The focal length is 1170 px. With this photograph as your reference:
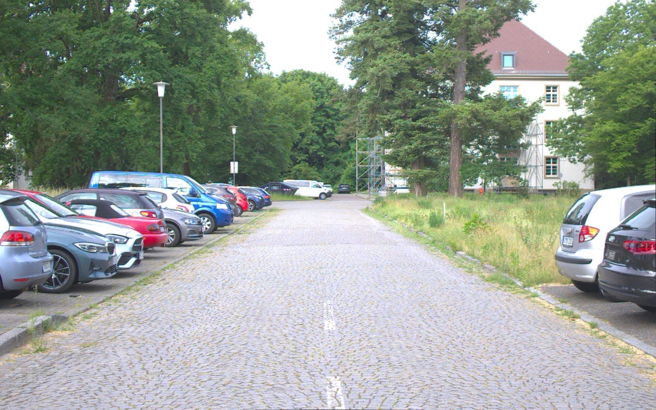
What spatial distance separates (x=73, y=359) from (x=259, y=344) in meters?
1.80

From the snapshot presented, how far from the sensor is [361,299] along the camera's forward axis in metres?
15.9

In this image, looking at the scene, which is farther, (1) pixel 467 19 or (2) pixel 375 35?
(2) pixel 375 35

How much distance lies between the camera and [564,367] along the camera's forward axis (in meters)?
10.3

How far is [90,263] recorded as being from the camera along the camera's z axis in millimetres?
16808

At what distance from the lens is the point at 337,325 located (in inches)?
510

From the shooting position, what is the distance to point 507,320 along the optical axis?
44.9 ft

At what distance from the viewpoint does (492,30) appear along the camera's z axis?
72.9 m

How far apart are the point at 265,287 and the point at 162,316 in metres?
4.02

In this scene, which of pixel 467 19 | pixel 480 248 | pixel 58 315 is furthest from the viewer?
pixel 467 19

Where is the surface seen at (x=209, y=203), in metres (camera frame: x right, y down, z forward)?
(-3.75, 0.07, 37.85)

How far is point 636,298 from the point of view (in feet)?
41.3

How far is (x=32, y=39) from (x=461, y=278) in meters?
60.9

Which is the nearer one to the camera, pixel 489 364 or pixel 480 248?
pixel 489 364

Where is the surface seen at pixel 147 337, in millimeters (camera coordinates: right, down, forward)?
(-1844, 1403, 12121)

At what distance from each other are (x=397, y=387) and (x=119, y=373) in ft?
8.18

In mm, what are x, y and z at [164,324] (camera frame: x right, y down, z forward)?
(-1830, 1394, 13252)

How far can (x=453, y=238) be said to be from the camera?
100ft

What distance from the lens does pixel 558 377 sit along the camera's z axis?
9.67m

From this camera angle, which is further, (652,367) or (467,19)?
(467,19)

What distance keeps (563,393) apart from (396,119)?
70154 mm

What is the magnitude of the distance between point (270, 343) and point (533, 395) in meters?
3.38

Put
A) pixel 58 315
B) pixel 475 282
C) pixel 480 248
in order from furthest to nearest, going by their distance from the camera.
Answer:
pixel 480 248 → pixel 475 282 → pixel 58 315
